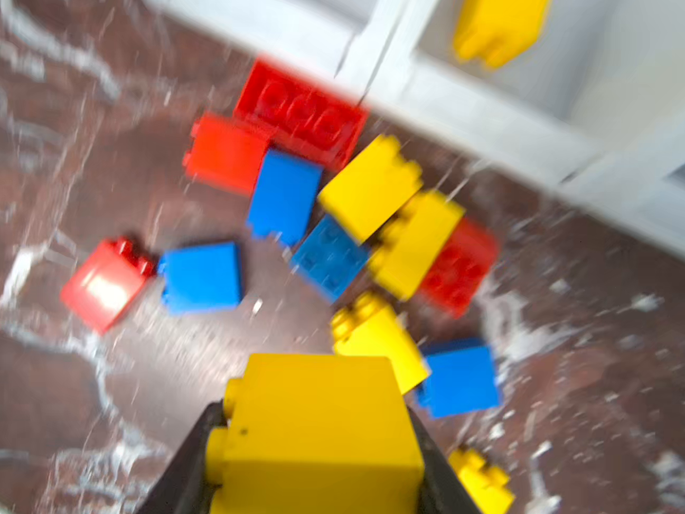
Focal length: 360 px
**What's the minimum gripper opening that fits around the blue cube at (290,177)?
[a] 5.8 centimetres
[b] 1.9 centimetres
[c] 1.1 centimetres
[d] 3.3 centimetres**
d

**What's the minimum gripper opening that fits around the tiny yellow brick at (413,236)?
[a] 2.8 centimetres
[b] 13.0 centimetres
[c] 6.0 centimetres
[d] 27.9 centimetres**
a

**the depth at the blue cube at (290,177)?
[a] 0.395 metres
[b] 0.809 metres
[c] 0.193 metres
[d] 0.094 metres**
c

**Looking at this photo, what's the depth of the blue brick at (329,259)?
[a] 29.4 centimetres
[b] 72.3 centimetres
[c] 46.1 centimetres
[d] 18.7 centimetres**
d

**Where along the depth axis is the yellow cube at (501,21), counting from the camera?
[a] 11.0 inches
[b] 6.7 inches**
b

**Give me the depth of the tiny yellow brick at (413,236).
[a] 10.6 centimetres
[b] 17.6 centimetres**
b

